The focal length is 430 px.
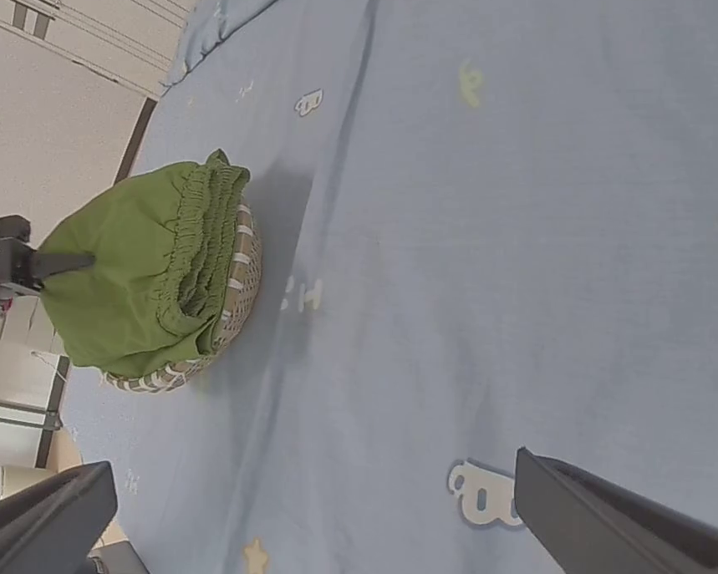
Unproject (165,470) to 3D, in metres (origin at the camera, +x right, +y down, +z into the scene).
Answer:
(-0.235, 0.233, 0.486)

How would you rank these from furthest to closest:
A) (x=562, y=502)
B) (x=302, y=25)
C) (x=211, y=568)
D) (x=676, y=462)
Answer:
(x=302, y=25) → (x=211, y=568) → (x=676, y=462) → (x=562, y=502)

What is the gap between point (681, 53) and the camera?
0.694 ft

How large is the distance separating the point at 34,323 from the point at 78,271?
303.9cm

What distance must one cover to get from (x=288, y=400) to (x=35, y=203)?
9.902ft

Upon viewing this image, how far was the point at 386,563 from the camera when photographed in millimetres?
261

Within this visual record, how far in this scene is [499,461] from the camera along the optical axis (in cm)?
23.7

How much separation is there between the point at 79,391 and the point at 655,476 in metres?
1.03

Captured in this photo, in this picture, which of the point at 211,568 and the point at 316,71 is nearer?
the point at 211,568

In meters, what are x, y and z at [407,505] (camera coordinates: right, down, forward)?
(0.033, 0.141, 0.266)

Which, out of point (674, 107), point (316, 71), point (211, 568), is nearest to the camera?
point (674, 107)

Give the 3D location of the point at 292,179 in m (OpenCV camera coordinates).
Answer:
(-0.072, -0.119, 0.464)

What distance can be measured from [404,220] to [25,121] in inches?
124.47

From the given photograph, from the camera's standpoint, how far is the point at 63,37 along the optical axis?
1.62 meters

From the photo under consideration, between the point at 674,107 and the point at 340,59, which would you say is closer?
the point at 674,107

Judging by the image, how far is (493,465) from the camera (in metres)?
0.24

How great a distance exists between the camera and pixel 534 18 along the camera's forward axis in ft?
0.96

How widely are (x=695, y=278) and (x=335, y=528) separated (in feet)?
0.91

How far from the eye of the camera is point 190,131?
0.79 m

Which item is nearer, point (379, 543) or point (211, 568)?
point (379, 543)

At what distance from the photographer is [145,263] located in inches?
15.17

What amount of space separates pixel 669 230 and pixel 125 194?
1.531 feet

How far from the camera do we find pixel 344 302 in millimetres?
358
